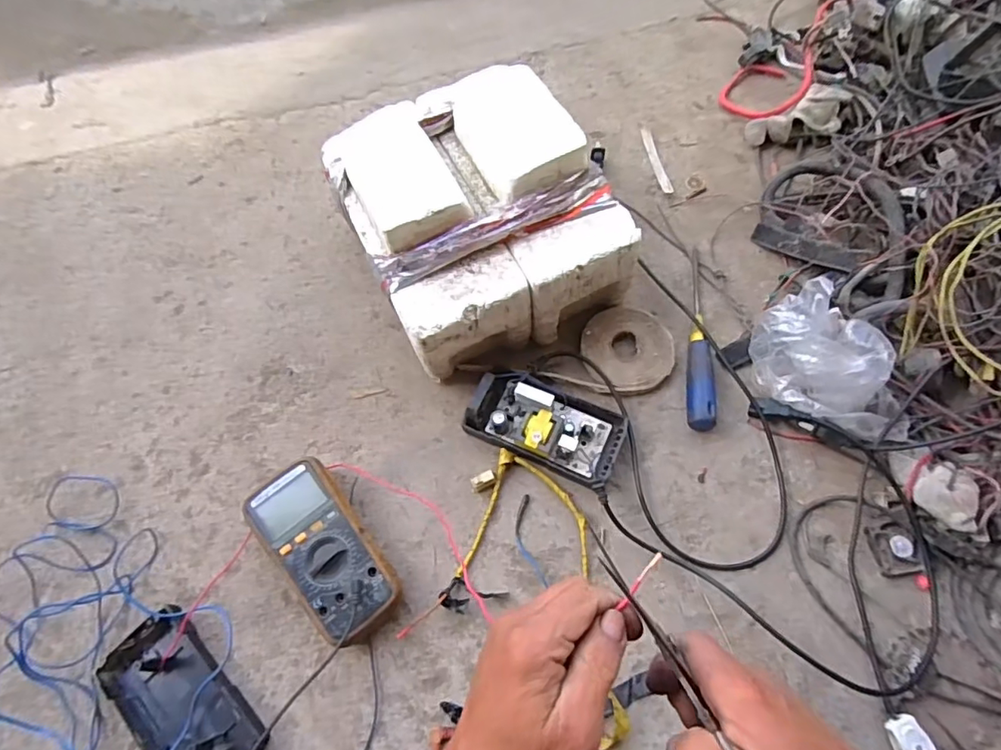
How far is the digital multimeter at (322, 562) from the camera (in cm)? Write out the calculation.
Edge pixels: (274, 476), (374, 625)
Physical size across the line of sight ≈ 18.5 cm
Size in the image = √((374 - 274)² + (625 - 476)²) = 179 px
Focal length ≈ 560 px
Distance = focal length × physical size / size in the image = 560 × 18.5 / 179 = 57.9 cm
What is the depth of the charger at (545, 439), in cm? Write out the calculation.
Edge pixels: (473, 392), (617, 457)
Physical size across the line of sight ≈ 17.4 cm
Size in the image = √((617 - 473)² + (457 - 392)²) = 158 px
Distance = focal length × physical size / size in the image = 560 × 17.4 / 158 = 61.7 cm
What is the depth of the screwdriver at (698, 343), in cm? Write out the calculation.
Edge pixels: (696, 251), (696, 431)
Physical size across the line of sight ≈ 21.7 cm
Size in the image = 431 - 251 = 180 px
Distance = focal length × physical size / size in the image = 560 × 21.7 / 180 = 67.5 cm
